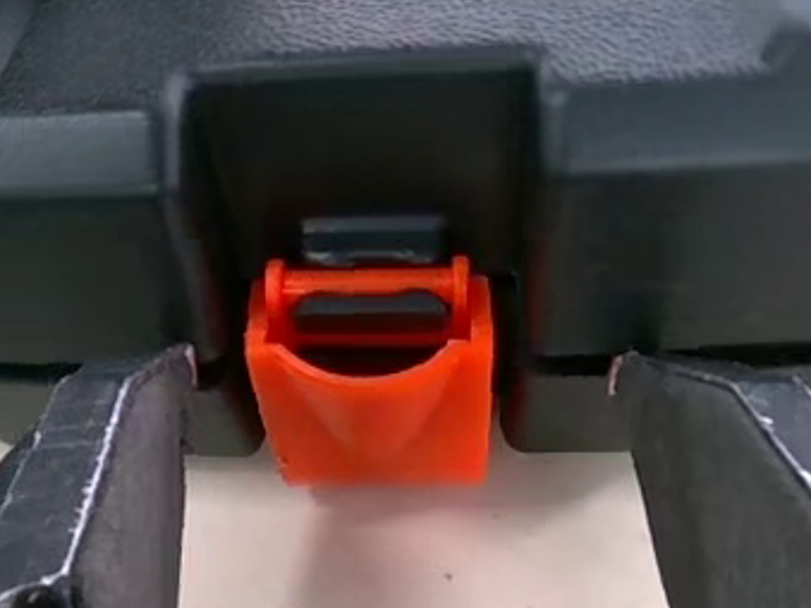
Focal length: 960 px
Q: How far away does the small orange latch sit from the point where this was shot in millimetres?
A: 99
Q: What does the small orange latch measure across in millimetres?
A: 27
